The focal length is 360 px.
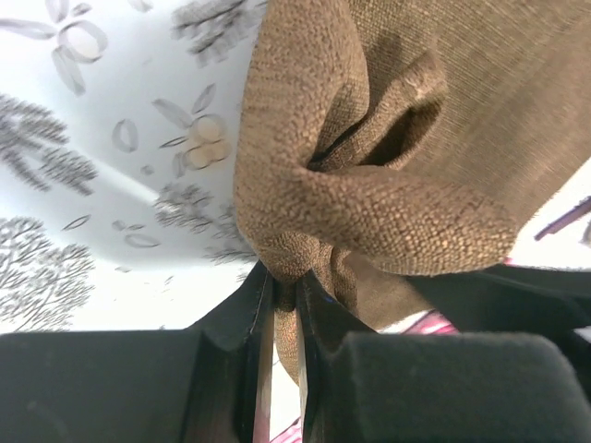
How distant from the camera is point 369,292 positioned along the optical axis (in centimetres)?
20.4

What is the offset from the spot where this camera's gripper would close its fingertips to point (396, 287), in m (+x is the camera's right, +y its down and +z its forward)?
(0.064, 0.018, 0.059)

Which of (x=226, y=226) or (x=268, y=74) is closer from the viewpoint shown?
(x=268, y=74)

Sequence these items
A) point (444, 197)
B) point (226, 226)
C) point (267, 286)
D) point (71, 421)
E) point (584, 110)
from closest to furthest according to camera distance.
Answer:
point (71, 421), point (444, 197), point (267, 286), point (226, 226), point (584, 110)

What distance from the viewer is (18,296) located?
115mm

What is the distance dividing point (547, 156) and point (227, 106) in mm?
186

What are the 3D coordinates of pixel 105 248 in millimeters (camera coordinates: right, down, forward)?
(-60, 8, 118)

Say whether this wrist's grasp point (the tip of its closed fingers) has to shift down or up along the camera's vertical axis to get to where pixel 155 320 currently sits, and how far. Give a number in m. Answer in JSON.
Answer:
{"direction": "down", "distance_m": 0.022}

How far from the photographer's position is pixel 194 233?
130mm

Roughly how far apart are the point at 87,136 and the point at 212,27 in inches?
1.68

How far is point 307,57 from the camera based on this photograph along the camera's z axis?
0.296ft

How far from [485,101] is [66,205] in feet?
0.534

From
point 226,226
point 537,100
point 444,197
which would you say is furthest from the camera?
point 537,100

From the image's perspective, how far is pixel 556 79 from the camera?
0.532 ft

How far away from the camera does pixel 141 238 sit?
0.121m

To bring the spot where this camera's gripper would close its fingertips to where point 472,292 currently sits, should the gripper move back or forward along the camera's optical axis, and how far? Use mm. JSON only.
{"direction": "forward", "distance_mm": 20}

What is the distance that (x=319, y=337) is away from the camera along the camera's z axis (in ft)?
0.237

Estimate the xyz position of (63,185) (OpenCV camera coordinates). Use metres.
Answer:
(-0.062, -0.011, 0.099)

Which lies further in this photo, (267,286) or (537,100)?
(537,100)

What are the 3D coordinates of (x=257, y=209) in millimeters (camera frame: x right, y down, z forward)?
(-9, -4, 100)

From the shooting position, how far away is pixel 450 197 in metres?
0.092

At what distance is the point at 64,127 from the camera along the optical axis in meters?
0.090

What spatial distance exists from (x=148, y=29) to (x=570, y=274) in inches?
7.33

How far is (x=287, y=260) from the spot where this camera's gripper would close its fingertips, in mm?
33

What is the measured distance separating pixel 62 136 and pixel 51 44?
0.022 m

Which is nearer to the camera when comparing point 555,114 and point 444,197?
point 444,197

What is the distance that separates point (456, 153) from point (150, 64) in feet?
0.447
